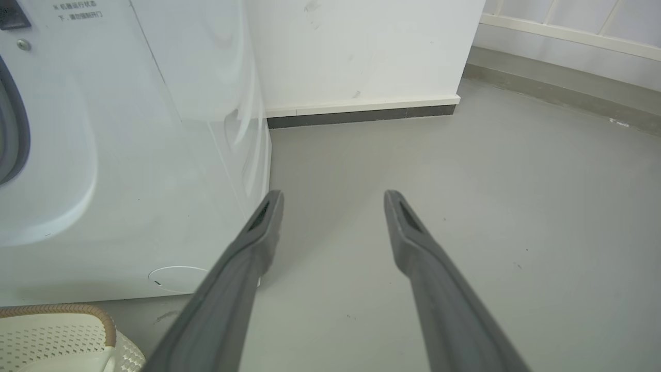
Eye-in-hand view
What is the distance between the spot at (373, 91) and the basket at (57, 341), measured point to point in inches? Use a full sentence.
The spot at (373, 91) and the basket at (57, 341) are 38.0 in apart.

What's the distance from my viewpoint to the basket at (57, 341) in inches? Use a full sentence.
In this image, the depth of the basket at (57, 341) is roughly 15.0 in.

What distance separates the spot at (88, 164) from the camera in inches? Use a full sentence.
From the viewpoint of this photo, the spot at (88, 164) is 10.3 in away.

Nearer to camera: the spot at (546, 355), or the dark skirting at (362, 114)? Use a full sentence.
When the spot at (546, 355) and the dark skirting at (362, 114) are compared by distance to the camera, the closer is the spot at (546, 355).

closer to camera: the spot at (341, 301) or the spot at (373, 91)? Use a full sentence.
Weighing the spot at (341, 301) against the spot at (373, 91) for camera distance, the nearer is the spot at (341, 301).

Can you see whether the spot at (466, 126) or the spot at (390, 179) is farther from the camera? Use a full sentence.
Of the spot at (466, 126) and the spot at (390, 179), the more remote from the camera is the spot at (466, 126).

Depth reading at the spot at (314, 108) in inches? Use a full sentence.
The image puts the spot at (314, 108) at a depth of 35.3 in.

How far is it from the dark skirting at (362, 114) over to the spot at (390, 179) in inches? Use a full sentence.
The distance of the dark skirting at (362, 114) from the spot at (390, 179) is about 12.5 in.

